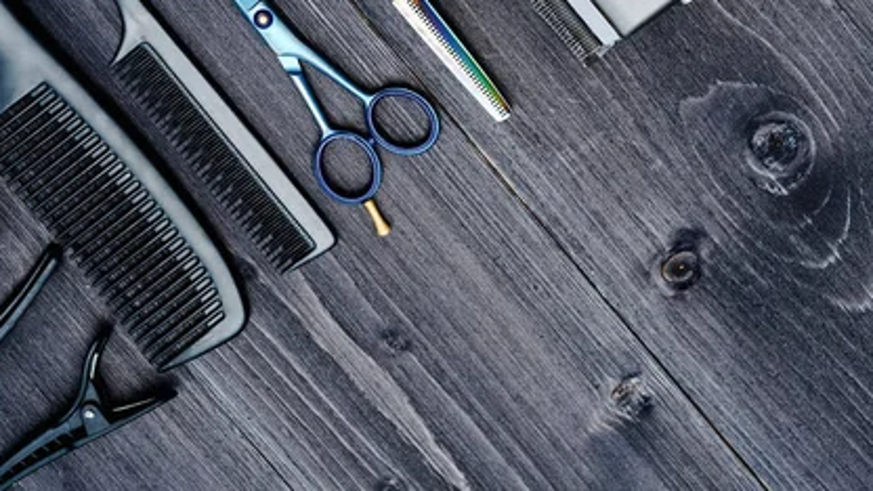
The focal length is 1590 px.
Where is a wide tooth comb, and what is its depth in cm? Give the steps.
Location: (101, 217)
Edges: (11, 108), (200, 336)
Apparent size = sqrt((200 - 11)^2 + (336 - 108)^2) = 296 px
Real size ≈ 11.6 cm
Distance from the camera = focal length * real size / apparent size = 1590 * 11.6 / 296 = 62.3 cm
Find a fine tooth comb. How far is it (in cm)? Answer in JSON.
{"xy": [200, 120], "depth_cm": 61.9}
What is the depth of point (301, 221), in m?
0.62
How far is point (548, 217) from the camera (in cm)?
63.1
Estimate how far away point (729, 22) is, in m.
0.62
